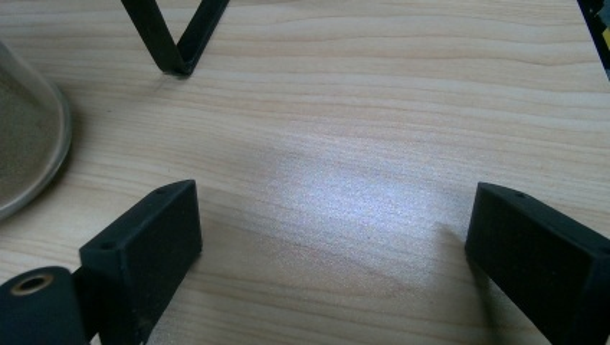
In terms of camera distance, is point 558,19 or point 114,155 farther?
point 558,19

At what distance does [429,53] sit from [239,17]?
0.05 metres

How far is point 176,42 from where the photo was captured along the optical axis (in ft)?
0.26

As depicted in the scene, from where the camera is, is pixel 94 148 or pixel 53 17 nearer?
pixel 94 148

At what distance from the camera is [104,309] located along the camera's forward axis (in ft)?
0.11

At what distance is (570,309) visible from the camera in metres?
0.03

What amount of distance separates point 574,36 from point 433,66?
40 millimetres

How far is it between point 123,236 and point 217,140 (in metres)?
0.03

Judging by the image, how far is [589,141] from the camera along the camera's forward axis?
6.4 centimetres

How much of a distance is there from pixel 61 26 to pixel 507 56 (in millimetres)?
114

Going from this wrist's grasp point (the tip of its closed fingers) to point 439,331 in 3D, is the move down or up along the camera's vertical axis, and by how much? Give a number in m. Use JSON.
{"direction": "down", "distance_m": 0.018}

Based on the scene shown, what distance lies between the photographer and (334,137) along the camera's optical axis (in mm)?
65

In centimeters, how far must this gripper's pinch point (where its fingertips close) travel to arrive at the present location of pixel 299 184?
5.4

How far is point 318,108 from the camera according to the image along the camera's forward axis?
68 mm

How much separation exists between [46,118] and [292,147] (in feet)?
0.15

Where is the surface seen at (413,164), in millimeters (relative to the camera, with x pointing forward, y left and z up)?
(61, -21, 1)

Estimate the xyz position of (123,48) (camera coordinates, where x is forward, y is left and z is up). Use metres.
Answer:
(0.078, 0.045, 0.031)

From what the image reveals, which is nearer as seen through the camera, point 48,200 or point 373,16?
point 48,200

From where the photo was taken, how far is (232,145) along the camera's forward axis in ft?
0.21

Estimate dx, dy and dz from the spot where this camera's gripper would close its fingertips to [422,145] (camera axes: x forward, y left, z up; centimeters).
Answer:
(-4.9, -1.5, 1.2)

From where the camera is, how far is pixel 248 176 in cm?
6.0

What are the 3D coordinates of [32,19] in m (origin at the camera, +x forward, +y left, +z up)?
(0.083, 0.073, 0.041)

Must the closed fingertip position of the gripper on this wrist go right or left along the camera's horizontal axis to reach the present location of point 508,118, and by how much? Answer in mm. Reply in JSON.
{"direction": "right", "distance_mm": 35}

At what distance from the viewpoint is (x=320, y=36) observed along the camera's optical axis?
80 millimetres

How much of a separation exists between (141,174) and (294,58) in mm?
43
